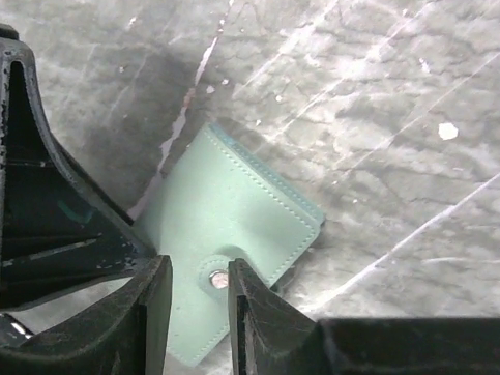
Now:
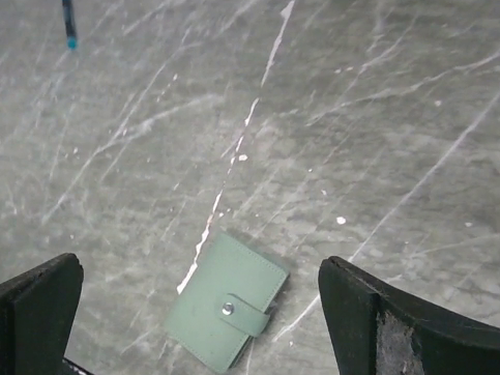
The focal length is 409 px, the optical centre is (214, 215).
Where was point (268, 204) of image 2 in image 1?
[304, 79]
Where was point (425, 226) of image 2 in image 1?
out of view
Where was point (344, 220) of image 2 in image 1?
[454, 131]
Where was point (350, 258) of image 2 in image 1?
[445, 210]
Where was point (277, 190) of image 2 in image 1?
[327, 50]
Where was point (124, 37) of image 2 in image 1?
out of view
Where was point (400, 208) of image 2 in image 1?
out of view
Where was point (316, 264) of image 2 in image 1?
[375, 211]
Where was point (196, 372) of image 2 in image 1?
hidden
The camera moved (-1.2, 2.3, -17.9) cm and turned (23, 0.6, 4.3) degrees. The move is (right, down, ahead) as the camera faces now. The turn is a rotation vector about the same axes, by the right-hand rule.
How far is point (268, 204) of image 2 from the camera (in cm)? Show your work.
In image 1: (304, 79)
Lens distortion: small
Without the rotation = (304, 79) rotated by (-23, -0.6, -4.3) degrees = (291, 242)
Shift in y = 242 - 204 = 38 px
Pixels from centre = 242 - 215 = 27 px
Depth = (focal length × move down - pixels from centre × move ahead) / shift = (409 × 2.3 - 27 × (-17.9)) / 38 = (940.7 - (-483.3)) / 38 = 1424 / 38 = 37.5 cm
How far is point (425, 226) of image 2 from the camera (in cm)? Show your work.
In image 1: out of view, so can't triangulate
Depth ≈ 33.2 cm
